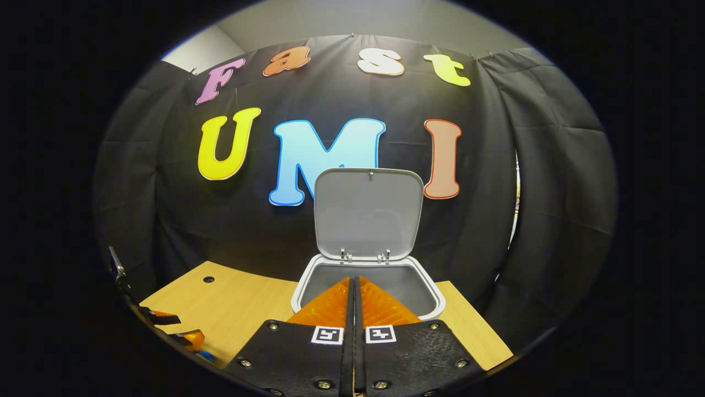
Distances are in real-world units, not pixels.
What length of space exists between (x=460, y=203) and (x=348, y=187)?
45.7 centimetres

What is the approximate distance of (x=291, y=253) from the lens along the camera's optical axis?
1.817ft

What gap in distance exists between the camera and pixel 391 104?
47.0 cm

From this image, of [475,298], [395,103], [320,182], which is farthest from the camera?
[475,298]

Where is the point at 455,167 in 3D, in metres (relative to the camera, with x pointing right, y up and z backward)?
(0.337, 0.136, -0.505)

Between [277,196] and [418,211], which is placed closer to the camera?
[418,211]

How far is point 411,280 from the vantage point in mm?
294

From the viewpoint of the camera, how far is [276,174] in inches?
19.59

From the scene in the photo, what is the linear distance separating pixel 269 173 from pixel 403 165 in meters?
0.409

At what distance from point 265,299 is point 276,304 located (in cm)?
5.0

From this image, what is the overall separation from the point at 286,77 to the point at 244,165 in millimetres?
412

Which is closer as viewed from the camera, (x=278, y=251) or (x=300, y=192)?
(x=300, y=192)

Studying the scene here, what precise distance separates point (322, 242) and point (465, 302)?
54.7 centimetres

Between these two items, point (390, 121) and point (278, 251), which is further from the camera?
point (278, 251)

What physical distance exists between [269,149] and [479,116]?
0.780 m

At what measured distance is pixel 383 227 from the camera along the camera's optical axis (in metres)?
0.312

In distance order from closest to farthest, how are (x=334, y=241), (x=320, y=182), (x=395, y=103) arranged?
1. (x=320, y=182)
2. (x=334, y=241)
3. (x=395, y=103)

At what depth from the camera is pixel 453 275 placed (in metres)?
0.584

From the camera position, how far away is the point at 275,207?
1.689 ft

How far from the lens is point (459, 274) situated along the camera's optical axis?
57.1cm

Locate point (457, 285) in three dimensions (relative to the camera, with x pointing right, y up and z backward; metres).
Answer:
(0.437, -0.392, -0.572)

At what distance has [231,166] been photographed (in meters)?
0.480

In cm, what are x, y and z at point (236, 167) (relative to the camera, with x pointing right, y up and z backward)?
(-39.4, 13.6, -48.1)
